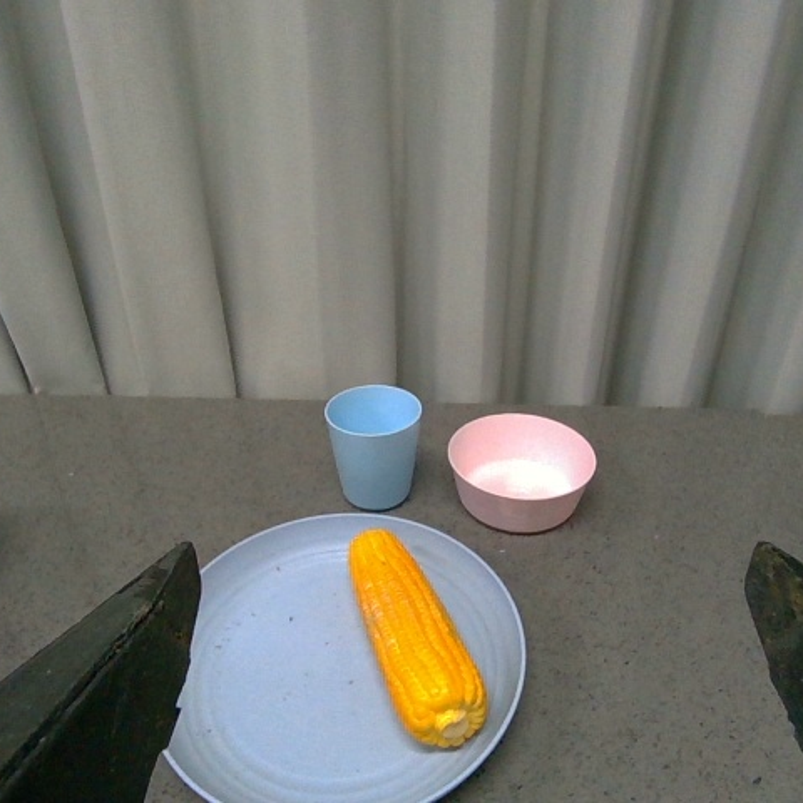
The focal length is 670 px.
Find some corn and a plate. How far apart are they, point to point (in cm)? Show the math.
Corn: pixel (430, 673), depth ≈ 35.8 cm
Plate: pixel (286, 720), depth ≈ 38.3 cm
Offset in the image plane ≈ 9.0 cm
Depth offset = 38.3 - 35.8 = 2.5 cm
Straight-line distance = √(offset in the image plane² + depth offset²) = √(9.0² + 2.5²) = 9.3 cm
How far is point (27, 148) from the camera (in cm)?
56.8
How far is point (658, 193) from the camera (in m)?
0.62
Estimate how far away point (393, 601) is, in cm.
40.4
